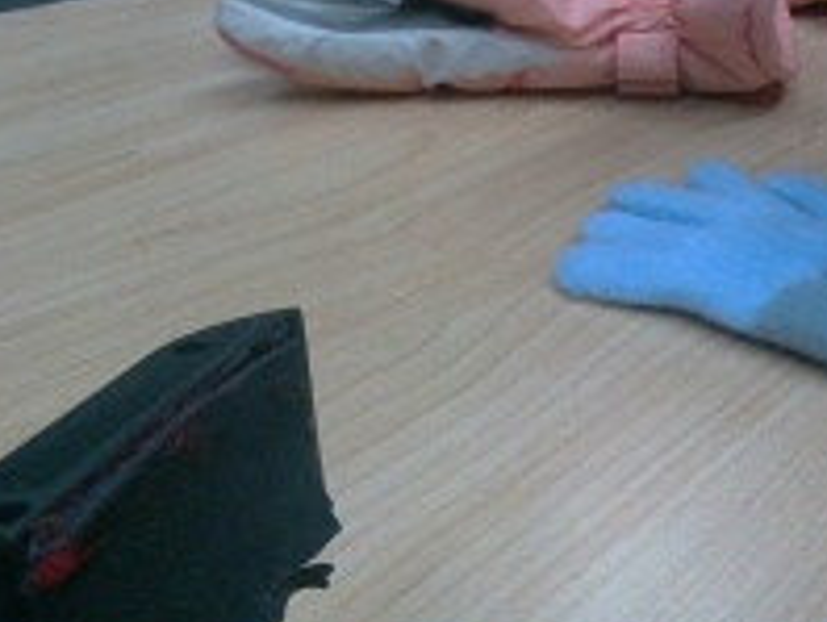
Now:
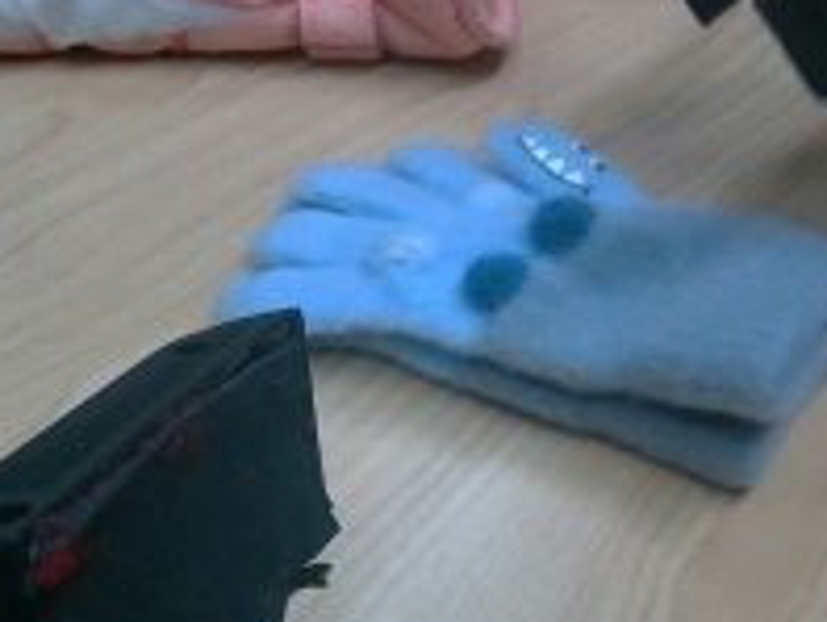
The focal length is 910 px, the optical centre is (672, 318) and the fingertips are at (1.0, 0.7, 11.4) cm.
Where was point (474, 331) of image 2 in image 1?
[761, 306]
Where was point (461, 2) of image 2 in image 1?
[754, 38]
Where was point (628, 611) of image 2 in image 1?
out of view
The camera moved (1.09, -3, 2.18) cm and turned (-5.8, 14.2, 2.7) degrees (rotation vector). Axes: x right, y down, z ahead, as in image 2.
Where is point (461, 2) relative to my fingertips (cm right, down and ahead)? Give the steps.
In image 1: (754, 38)
Lens distortion: small
Corrected for the turn = (754, 38) rotated by (5.8, -14.2, -2.7) degrees = (509, -69)
Parallax in y = -69 − 2 = -71 px
Pixels from centre = -69 − 318 = -387 px
Depth = (focal length × move down − pixels from centre × move ahead) / parallax = (910 × (-3) − (-387) × 2.18) / (-71) = (-2730 − (-843.66)) / (-71) = -1886.34 / (-71) = 26.6 cm
Right of the camera = (x − centre x) × depth / focal length = (461 − 672) × 26.6 / 910 = -6.2 cm
Down from the camera = (y − centre y) × depth / focal length = (2 − 318) × 26.6 / 910 = -9.2 cm
From the fingertips = (right, down, depth) − fingertips = (-6.2, -9.2, 26.6) − (1.0, 0.7, 11.4) = (-7.2, -9.9, 15.2) cm
Between the fingers? no
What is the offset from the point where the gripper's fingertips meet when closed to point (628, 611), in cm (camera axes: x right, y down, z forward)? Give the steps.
In image 1: out of view, so can't triangulate
Depth by eye ≈ 15.7 cm
Right of the camera = (x − centre x) × depth / focal length = (628 − 672) × 15.7 / 910 = -0.8 cm
Down from the camera = (y − centre y) × depth / focal length = (611 − 318) × 15.7 / 910 = 5.1 cm
From the fingertips = (right, down, depth) − fingertips = (-0.8, 5.1, 15.7) − (1.0, 0.7, 11.4) = (-1.8, 4.4, 4.3) cm
Between the fingers? no
